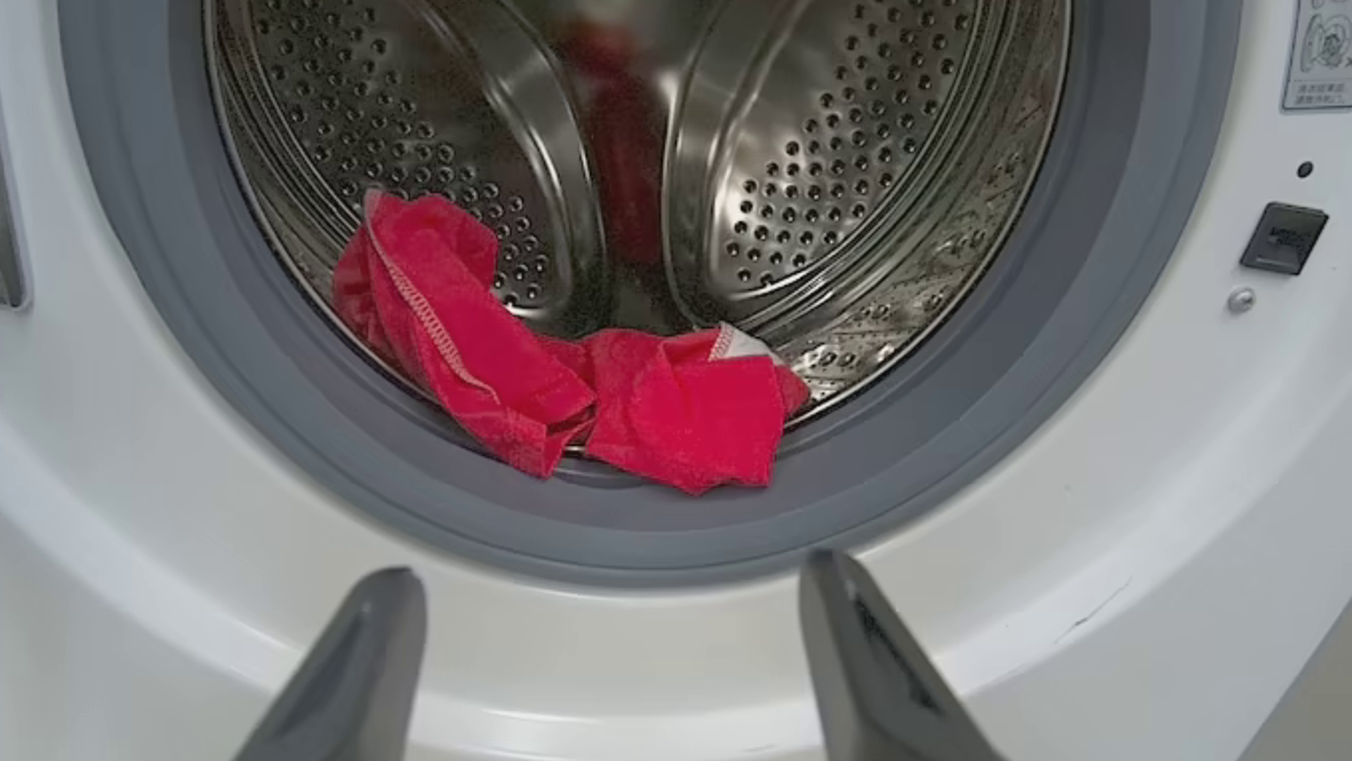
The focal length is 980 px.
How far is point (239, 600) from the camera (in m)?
0.353
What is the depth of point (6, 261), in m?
0.281
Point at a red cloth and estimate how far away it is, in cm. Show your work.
Location: (672, 403)
Endpoints: (337, 269), (771, 464)
Span in the image = sqrt((771 - 337)^2 + (464 - 269)^2) = 476 px
Physical span ≈ 18.7 cm
Depth = focal length * physical span / span in the image = 980 * 18.7 / 476 = 38.5 cm
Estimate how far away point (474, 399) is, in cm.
37.9
